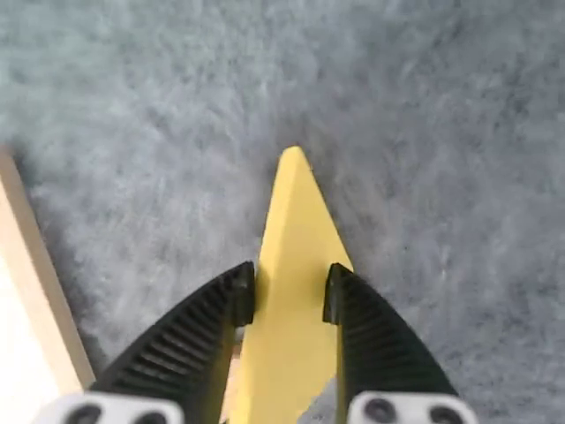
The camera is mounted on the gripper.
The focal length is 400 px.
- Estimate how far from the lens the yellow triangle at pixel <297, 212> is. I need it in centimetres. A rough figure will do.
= 12
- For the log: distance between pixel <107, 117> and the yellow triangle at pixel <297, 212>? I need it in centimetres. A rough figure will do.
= 7
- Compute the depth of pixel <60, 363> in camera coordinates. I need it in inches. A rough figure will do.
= 6
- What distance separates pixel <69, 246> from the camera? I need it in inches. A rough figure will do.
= 5
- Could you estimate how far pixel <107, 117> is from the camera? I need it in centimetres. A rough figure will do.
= 12
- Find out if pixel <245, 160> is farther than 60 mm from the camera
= Yep
